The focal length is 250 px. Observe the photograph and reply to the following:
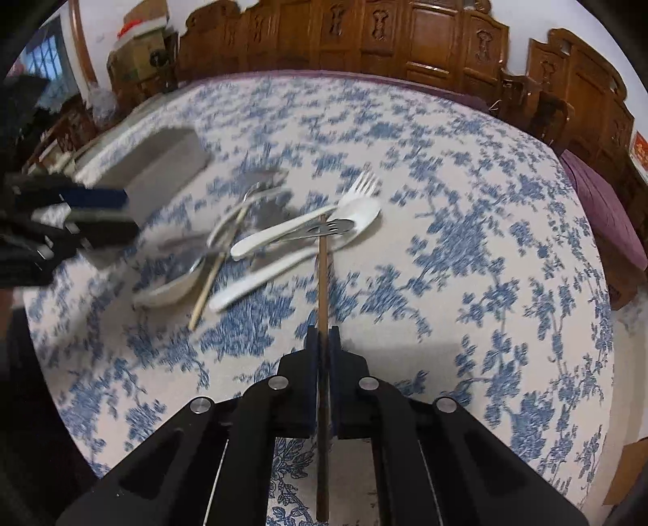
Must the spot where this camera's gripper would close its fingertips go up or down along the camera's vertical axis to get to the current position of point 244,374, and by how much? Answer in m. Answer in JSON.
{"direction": "down", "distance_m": 0.031}

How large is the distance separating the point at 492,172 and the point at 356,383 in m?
0.331

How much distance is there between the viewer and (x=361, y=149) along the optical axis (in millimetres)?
280

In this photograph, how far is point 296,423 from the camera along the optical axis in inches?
2.62

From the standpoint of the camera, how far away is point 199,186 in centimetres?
26.1

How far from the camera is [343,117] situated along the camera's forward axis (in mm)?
339

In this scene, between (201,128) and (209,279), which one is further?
(201,128)

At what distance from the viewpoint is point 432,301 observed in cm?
17.1

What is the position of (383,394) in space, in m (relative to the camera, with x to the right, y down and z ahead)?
(0.020, 0.040, 0.074)

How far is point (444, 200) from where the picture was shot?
0.227 m

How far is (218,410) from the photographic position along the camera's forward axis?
0.068 m

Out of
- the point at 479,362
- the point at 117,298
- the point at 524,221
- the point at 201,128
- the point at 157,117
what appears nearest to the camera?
the point at 479,362

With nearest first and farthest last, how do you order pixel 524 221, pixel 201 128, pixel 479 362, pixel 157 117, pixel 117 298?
pixel 479 362, pixel 117 298, pixel 524 221, pixel 201 128, pixel 157 117

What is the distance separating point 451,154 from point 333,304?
10.52 inches

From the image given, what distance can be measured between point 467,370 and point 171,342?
21.6cm

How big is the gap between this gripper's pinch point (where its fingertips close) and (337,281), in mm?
63

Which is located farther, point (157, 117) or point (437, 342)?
point (157, 117)

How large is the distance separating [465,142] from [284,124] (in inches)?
11.12

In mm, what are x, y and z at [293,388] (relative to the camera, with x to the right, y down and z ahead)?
(-10, 40, 80)

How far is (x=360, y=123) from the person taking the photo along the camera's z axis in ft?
1.067

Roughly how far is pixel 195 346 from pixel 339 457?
0.407 ft

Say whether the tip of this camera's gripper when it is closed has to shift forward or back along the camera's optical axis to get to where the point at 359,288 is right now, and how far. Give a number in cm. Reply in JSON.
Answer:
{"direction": "forward", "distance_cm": 5.0}

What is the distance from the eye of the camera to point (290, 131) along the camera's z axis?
0.318m

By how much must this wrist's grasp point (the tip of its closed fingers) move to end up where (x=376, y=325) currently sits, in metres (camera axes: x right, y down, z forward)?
(0.035, -0.001, 0.034)

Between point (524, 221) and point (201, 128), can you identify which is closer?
point (524, 221)

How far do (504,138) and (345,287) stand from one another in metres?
0.442

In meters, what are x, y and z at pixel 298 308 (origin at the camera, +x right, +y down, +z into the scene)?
(-0.017, 0.025, 0.174)
